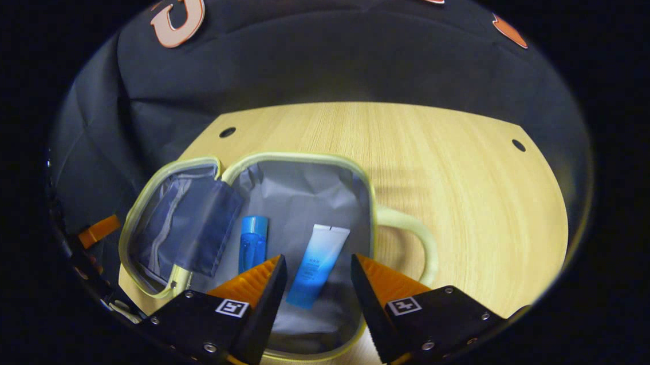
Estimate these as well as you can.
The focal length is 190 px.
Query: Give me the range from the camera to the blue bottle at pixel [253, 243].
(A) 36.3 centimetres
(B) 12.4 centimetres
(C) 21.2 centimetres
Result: C
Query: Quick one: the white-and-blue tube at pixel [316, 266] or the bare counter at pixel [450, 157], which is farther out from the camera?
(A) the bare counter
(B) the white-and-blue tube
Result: A
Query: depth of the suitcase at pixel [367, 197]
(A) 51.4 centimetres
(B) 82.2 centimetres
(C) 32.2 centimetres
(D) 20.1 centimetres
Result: D
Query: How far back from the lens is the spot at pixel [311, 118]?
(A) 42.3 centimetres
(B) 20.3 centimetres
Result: A
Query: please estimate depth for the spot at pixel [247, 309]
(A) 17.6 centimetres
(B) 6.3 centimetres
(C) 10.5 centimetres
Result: B
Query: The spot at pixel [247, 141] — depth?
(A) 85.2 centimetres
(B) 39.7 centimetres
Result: B
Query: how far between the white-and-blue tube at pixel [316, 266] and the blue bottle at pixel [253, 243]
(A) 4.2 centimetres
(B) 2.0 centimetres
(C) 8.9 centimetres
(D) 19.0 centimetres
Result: C
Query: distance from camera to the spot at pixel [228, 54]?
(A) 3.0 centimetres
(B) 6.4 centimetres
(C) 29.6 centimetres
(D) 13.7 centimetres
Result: C
